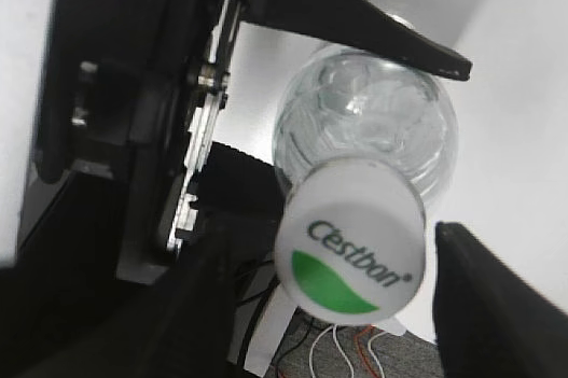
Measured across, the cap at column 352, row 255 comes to 3 cm.
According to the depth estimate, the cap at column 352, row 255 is 10 cm from the camera.
